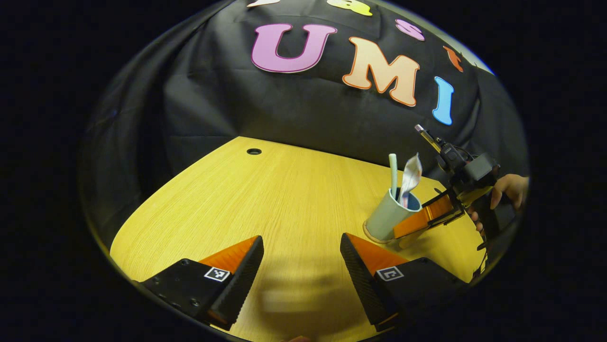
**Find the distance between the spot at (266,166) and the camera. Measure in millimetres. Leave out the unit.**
467

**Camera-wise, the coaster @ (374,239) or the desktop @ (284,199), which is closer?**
coaster

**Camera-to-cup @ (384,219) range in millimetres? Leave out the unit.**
251

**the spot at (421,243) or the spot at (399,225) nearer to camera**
spot at (399,225)

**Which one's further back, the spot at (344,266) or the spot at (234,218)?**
spot at (234,218)

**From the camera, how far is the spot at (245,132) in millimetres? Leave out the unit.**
569

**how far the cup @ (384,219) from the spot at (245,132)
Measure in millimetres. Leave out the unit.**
585

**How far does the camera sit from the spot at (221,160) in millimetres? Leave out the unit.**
445

